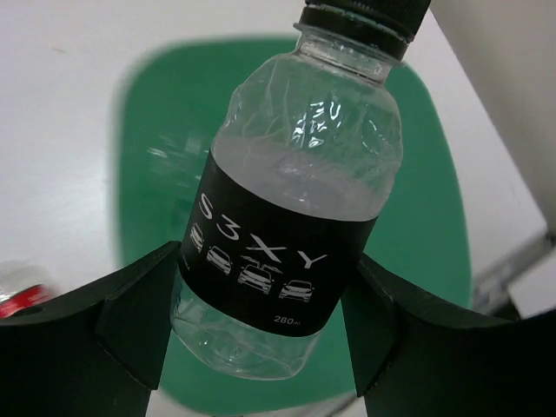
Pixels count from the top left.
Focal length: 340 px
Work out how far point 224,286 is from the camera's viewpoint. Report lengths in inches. approx. 3.9 inches
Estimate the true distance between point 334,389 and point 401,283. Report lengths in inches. approx. 4.9 inches
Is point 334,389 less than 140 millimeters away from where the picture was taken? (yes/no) no
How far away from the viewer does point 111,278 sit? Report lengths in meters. approx. 0.101 meters
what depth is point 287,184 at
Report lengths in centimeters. approx. 8.8 centimeters
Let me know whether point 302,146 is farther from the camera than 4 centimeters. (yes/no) yes
